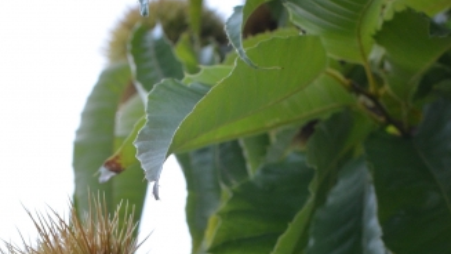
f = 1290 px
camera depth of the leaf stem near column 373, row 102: 36.4 cm
